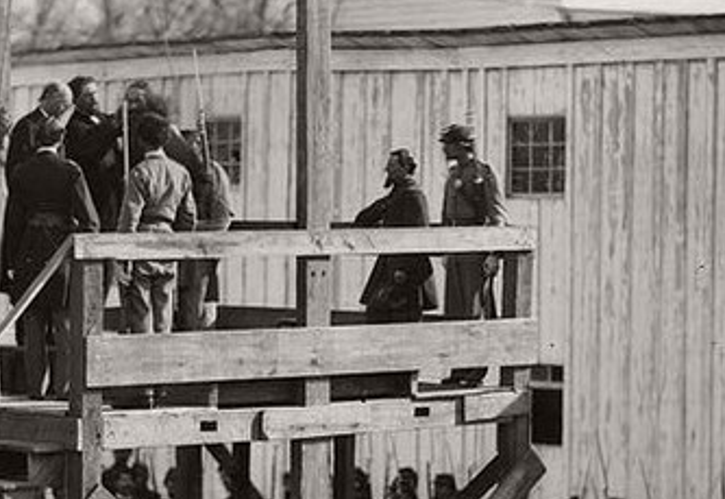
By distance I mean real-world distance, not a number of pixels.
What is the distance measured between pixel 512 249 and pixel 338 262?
203 inches

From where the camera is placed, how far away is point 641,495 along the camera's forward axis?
18107 mm

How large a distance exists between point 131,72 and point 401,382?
735 cm

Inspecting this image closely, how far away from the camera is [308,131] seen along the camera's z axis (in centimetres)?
1412

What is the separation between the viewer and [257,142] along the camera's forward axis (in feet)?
69.5

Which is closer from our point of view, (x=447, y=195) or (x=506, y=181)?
(x=447, y=195)

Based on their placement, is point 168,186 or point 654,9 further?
point 654,9

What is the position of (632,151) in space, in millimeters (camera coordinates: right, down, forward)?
(2080, -753, 18570)

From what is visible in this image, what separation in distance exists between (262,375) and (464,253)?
197 cm

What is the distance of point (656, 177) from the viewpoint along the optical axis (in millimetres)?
18347

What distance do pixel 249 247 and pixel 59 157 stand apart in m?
1.25

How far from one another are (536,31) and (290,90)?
9.65 ft

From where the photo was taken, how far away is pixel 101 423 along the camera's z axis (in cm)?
1358

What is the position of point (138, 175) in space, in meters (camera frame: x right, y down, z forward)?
(-1.33, -0.44, 14.21)

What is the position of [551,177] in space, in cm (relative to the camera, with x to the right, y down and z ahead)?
(151, -57, 1914)

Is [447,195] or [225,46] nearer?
[447,195]

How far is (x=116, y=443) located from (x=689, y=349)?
225 inches

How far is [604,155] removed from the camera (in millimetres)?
18734

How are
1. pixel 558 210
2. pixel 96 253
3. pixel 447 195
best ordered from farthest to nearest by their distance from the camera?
pixel 558 210 > pixel 447 195 > pixel 96 253

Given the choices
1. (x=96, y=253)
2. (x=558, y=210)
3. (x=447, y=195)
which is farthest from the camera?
(x=558, y=210)

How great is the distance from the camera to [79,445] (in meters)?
13.5

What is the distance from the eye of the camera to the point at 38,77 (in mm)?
22140

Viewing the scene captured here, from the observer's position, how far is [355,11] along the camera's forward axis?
21876 millimetres
